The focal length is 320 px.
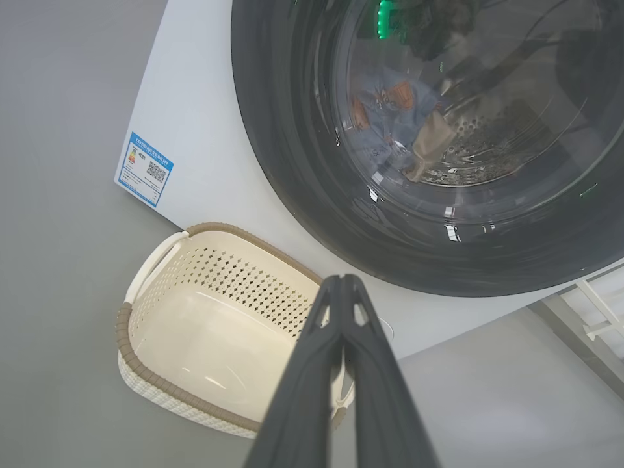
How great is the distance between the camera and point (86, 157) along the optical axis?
0.529 m

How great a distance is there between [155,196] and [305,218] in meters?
0.258

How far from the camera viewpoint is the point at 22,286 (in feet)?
1.313

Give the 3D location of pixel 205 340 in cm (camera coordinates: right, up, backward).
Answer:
(-15.4, -15.7, -48.8)

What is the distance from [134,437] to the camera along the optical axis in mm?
379

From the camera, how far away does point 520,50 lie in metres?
0.283

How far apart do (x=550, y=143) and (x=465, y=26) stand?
0.506 feet

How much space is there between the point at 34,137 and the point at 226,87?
1.149 ft

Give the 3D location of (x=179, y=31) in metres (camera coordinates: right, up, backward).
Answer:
(-0.139, 0.213, -0.339)

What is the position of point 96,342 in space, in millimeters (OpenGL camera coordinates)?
(-261, -132, -414)

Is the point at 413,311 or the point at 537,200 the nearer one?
the point at 537,200

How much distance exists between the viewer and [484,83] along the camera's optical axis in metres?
0.327

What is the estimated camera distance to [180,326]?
1.575 ft

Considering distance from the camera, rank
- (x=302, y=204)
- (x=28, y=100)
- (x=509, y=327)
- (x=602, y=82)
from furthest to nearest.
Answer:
(x=509, y=327), (x=28, y=100), (x=302, y=204), (x=602, y=82)

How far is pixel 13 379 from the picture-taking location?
1.153 feet

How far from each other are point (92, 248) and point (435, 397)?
0.685 meters

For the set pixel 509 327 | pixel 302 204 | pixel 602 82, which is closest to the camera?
pixel 602 82

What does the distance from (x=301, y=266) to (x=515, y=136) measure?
0.327 metres

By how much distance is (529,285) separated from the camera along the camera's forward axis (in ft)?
1.125

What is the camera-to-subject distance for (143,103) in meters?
0.408

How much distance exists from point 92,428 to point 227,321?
202 mm

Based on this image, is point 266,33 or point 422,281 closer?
point 266,33
